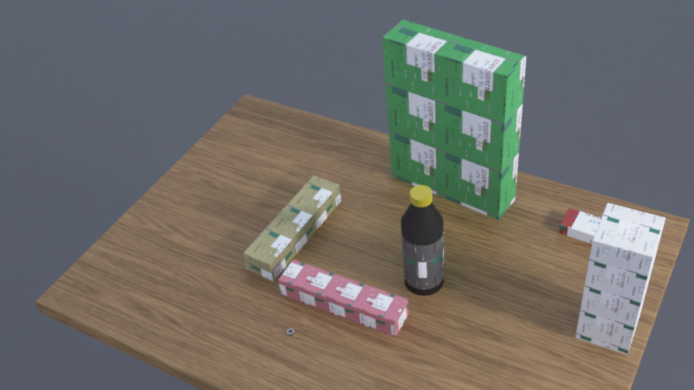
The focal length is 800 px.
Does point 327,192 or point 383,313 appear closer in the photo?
point 383,313

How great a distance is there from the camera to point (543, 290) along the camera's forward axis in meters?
1.18

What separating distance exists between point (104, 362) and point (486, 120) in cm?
140.3

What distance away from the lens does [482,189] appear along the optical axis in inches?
50.05

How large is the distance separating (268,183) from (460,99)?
15.74 inches

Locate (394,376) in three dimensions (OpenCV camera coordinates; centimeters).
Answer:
(6.5, 24.9, 109.9)

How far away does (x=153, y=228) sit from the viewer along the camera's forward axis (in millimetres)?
1351

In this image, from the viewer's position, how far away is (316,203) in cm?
130.4

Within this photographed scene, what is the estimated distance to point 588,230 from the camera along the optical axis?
1233 millimetres

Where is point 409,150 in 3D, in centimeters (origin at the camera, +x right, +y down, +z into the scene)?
(10.3, -7.3, 132.0)

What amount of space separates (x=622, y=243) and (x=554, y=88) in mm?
1944

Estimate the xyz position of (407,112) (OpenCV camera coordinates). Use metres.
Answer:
(0.095, -0.130, 1.267)

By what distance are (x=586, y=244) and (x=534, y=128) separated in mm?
1489

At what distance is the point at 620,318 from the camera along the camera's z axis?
1.05 m

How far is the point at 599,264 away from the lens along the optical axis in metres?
1.00

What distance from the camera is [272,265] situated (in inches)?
48.19

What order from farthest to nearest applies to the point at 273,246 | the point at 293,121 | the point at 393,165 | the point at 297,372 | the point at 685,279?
1. the point at 685,279
2. the point at 293,121
3. the point at 393,165
4. the point at 273,246
5. the point at 297,372

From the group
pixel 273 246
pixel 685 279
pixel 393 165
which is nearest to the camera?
pixel 273 246

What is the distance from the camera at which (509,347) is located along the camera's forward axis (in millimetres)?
1117

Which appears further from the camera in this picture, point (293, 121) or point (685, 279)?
point (685, 279)

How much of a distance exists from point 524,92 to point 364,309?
1862 mm

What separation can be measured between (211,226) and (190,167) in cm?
16.4

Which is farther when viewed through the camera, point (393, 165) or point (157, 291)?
point (393, 165)
